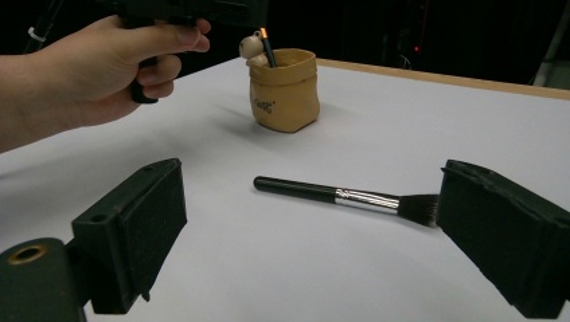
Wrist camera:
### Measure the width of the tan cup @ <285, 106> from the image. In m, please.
Approximately 0.075 m.

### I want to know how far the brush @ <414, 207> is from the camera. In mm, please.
Approximately 197 mm.

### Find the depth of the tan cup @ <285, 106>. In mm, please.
Approximately 318 mm.

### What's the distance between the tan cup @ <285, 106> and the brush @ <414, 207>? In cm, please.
Approximately 17.4 cm.

